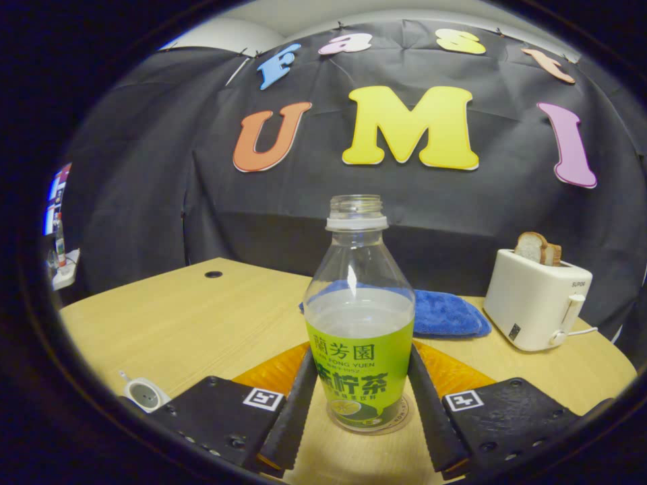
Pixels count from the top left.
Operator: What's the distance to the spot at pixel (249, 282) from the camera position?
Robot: 564 mm
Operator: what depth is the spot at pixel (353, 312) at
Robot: 95 mm
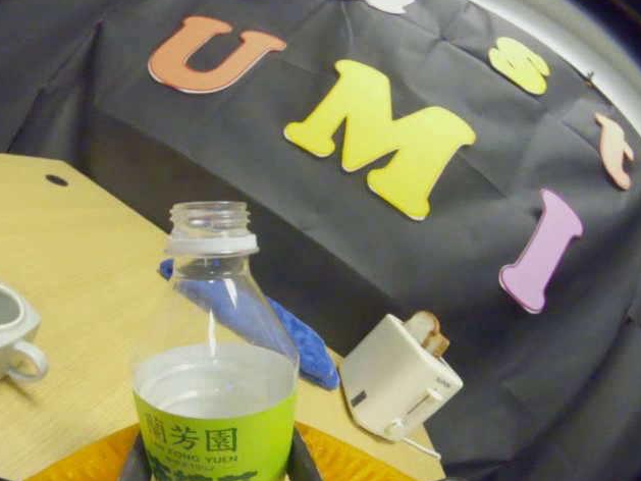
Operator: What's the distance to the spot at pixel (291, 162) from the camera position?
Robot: 704 mm
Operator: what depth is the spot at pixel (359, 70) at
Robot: 719 mm
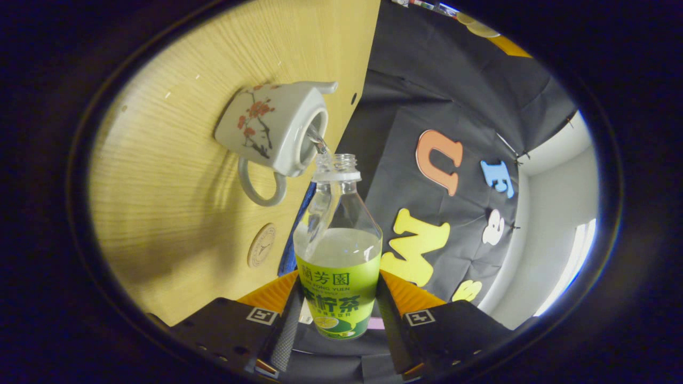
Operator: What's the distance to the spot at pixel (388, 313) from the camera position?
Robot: 81 mm
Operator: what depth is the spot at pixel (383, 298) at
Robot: 101 mm
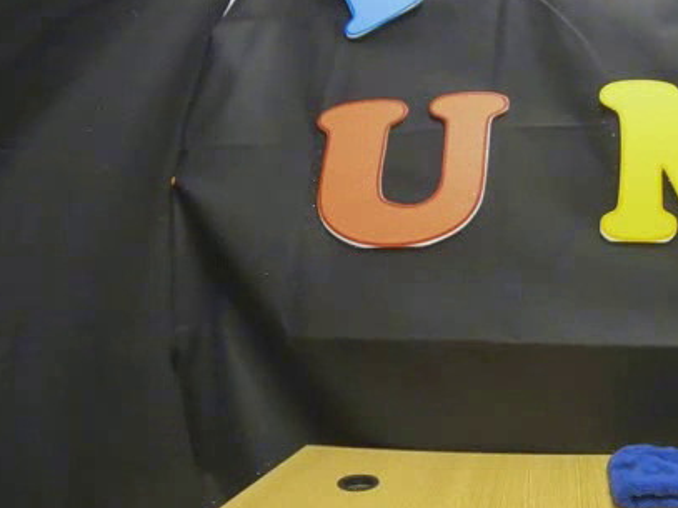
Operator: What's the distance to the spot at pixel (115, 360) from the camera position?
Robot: 753 mm
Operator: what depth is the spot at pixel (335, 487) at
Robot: 589 mm
